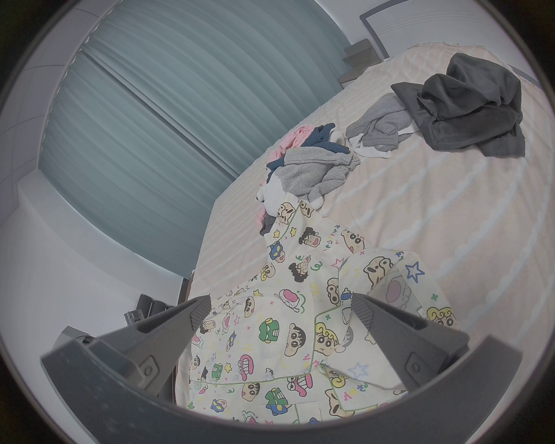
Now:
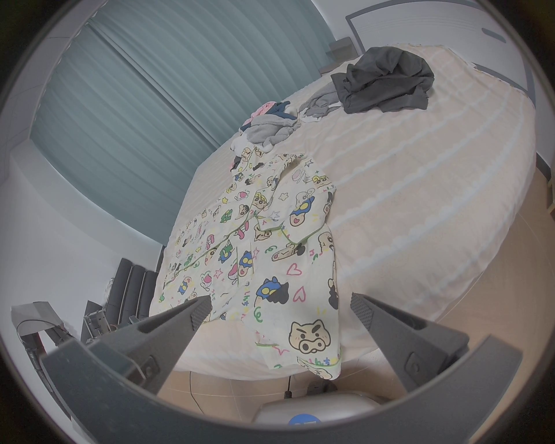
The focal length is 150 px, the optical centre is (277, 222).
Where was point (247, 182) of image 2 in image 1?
[296, 274]
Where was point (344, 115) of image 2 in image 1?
[431, 153]
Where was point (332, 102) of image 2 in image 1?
[402, 127]
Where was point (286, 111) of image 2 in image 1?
[332, 139]
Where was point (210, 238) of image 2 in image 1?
[248, 358]
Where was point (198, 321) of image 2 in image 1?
on the gripper
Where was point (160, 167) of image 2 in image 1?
[175, 200]
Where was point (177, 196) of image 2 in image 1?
[196, 229]
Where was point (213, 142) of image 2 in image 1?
[230, 171]
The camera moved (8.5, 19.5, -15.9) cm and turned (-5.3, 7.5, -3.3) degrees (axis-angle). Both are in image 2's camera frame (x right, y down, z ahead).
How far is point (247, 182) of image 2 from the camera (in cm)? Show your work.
In image 1: (296, 274)
Lens distortion: small
With the camera's turn undone = (296, 274) rotated by (5.3, -7.5, 3.3) degrees = (273, 259)
Disparity in y = 259 - 182 = 77 px
Pixels from centre = 259 - 222 = 37 px
Depth = (focal length * move down - pixels from centre * move ahead) / disparity = (150 * 19.5 - 37 * (-15.9)) / 77 = (2925 - (-588.3)) / 77 = 3513.3 / 77 = 45.6 cm
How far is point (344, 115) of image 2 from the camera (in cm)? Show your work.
In image 1: (431, 153)
Lens distortion: too large to triangulate
Depth by eye: about 38.9 cm
